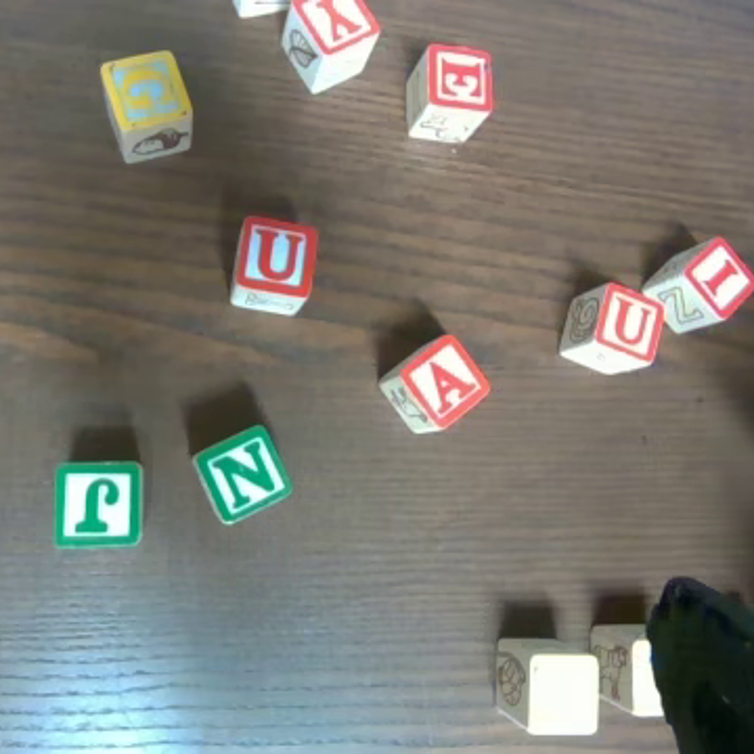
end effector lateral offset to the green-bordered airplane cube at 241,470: left by 2.5 centimetres
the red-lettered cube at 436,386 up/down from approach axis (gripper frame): down by 5.4 centimetres
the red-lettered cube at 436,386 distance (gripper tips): 19.4 centimetres
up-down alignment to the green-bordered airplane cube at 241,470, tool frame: down by 7.4 centimetres
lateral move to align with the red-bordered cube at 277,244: left by 1.2 centimetres
